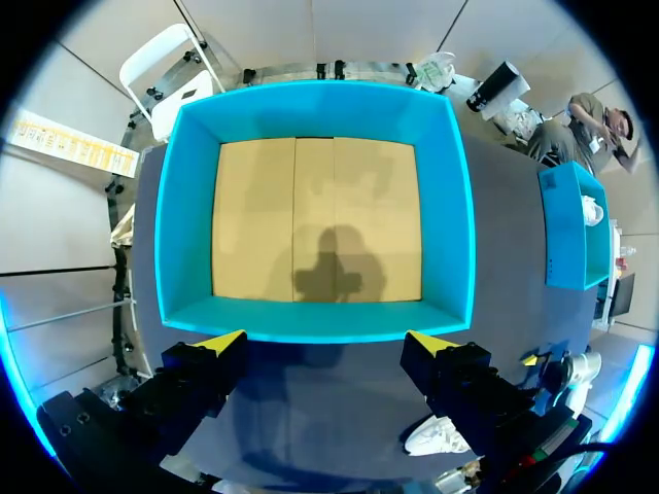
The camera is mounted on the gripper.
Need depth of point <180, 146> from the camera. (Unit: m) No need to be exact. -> Approx. 0.22 metres.
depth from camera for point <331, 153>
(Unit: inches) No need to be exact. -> Approx. 13 inches.
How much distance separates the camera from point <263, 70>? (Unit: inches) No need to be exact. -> Approx. 45 inches.
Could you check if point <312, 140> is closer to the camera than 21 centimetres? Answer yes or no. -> No.
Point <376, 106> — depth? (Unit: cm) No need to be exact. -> Approx. 24 centimetres.
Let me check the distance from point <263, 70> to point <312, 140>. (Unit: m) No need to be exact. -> Approx. 1.49 metres.
